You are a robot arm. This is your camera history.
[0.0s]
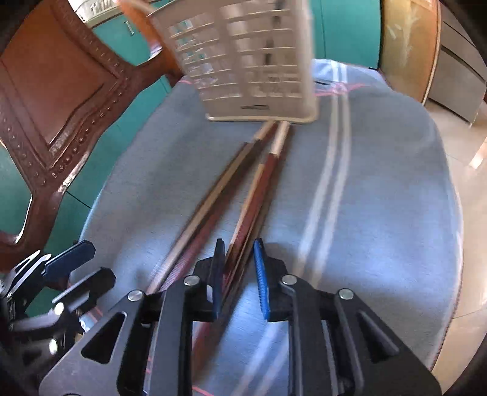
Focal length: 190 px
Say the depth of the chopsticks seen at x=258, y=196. approximately 14.2 centimeters
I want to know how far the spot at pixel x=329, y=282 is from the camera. approximately 10.1 centimeters
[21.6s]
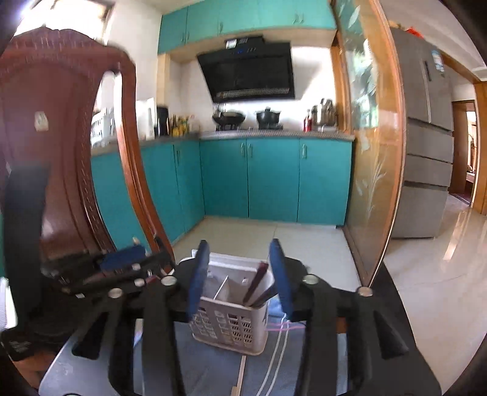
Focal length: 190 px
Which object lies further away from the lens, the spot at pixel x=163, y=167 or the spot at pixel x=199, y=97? the spot at pixel x=199, y=97
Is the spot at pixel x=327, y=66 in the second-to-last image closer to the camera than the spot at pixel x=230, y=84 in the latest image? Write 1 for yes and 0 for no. 1
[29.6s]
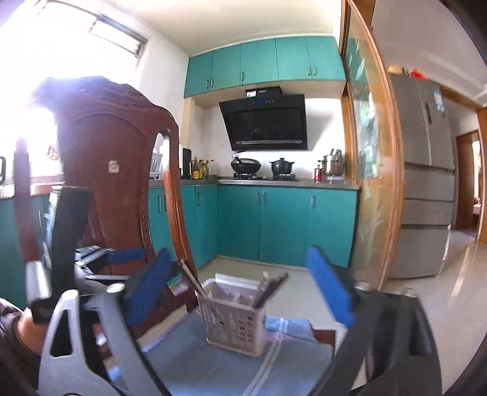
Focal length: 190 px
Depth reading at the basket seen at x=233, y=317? approximately 30.6 centimeters
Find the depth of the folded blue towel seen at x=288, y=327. approximately 36.8 centimeters
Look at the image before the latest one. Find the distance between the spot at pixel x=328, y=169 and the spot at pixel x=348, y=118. approximately 56.0 centimeters
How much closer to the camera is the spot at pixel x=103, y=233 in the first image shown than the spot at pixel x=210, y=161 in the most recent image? 216.2 centimeters
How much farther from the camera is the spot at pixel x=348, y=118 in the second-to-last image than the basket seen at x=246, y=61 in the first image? 122.2 centimeters
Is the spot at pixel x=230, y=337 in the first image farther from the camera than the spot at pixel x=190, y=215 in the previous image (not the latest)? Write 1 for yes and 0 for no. 0
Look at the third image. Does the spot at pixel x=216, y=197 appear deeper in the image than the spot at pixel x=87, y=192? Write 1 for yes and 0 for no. 1
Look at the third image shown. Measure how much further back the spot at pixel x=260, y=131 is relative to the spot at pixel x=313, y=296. approximately 80.8 centimeters
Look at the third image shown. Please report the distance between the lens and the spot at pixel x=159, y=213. approximately 108.8 centimeters
